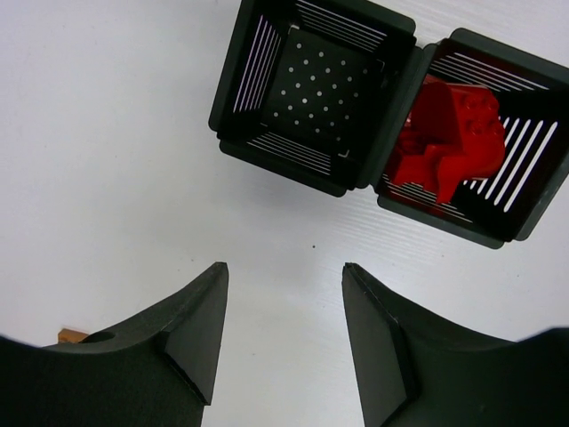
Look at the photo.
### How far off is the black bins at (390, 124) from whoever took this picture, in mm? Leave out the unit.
164

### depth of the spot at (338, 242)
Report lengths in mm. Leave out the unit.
300

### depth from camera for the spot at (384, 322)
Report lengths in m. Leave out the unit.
0.085

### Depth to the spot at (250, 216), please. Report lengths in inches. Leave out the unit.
11.9

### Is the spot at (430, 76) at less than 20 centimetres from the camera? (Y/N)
N

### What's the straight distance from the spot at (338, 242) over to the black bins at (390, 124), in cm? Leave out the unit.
15.1

